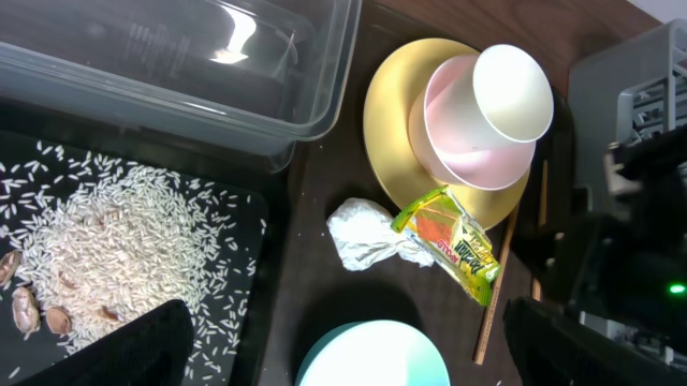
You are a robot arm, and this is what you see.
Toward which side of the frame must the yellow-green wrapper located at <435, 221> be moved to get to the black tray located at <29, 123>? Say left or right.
Left
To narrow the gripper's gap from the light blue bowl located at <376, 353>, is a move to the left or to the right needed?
Right
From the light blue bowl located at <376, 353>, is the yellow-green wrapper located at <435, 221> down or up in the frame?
Up
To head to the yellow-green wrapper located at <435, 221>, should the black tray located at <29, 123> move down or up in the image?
Down
